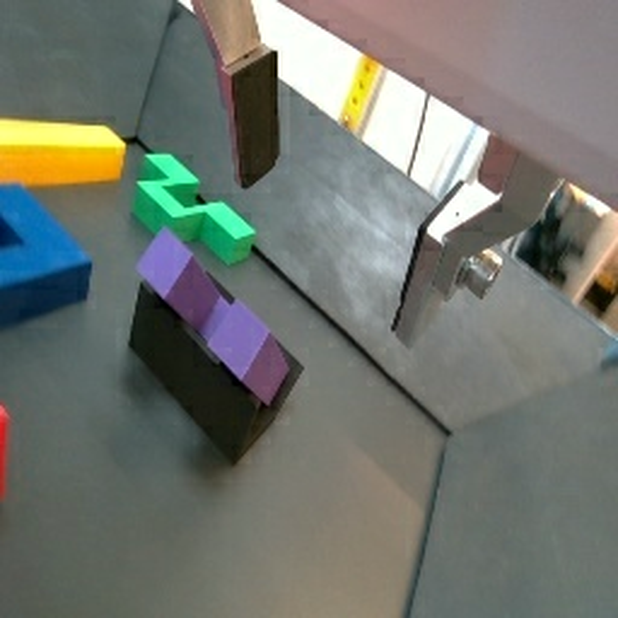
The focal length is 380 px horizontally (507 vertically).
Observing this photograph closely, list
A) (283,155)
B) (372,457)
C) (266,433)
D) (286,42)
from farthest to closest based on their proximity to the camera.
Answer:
(286,42)
(283,155)
(372,457)
(266,433)

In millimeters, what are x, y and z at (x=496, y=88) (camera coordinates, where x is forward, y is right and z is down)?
(66, 34, -30)

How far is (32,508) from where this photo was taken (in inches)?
8.13

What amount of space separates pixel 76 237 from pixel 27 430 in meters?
0.187

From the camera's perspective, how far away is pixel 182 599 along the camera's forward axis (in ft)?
0.691

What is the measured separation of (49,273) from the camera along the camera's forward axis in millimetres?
282

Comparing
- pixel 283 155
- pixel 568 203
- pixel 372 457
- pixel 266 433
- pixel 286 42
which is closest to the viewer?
pixel 266 433

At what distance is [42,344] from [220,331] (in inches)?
5.63

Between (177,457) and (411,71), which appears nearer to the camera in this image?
(411,71)

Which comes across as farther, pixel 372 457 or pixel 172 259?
pixel 372 457

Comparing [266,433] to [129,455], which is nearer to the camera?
[129,455]

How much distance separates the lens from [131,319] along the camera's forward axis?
334 millimetres

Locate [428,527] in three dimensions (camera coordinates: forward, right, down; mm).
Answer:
(334, 113, 144)

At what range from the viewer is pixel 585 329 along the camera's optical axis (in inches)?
18.54

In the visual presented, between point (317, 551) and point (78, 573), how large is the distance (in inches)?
5.89

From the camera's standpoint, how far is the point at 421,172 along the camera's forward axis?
1.993 feet

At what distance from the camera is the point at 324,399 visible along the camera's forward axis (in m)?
0.387

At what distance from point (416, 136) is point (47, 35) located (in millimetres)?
512

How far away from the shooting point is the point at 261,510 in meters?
0.271

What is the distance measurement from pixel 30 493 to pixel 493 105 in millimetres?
258

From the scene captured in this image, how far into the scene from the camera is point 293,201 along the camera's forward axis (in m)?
0.534

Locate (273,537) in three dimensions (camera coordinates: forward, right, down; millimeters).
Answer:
(261, -19, 118)

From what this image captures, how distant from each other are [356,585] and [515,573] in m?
0.113
